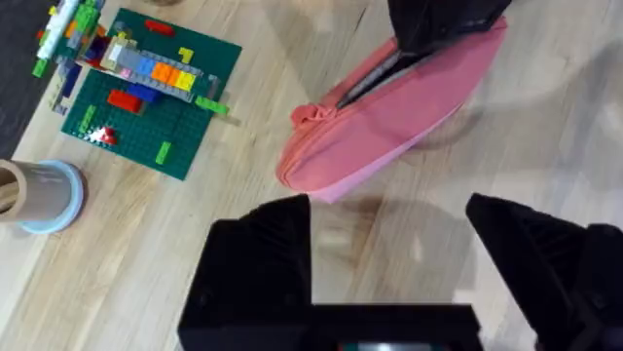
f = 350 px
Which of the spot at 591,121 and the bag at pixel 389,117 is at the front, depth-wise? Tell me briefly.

Closer: the bag at pixel 389,117

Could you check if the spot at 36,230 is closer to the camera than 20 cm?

no

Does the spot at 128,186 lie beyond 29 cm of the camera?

yes

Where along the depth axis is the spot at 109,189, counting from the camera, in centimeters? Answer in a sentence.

I'd say 38.5 cm.

